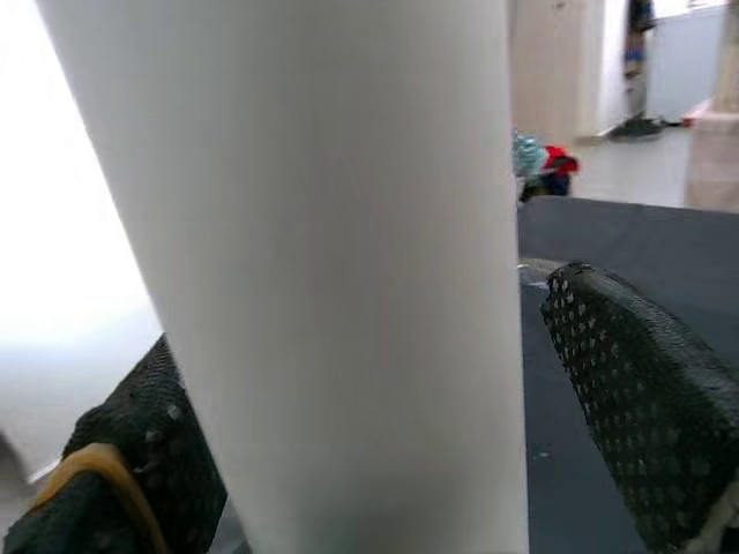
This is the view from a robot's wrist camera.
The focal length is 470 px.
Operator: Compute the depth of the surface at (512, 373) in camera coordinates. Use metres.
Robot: 0.070
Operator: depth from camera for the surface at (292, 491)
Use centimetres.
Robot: 6.1
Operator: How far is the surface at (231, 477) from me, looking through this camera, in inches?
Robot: 2.6
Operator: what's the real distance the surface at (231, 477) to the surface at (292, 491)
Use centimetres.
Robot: 1.0
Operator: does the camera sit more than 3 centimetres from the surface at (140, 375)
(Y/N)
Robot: Y.
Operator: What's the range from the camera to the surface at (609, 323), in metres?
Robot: 0.074
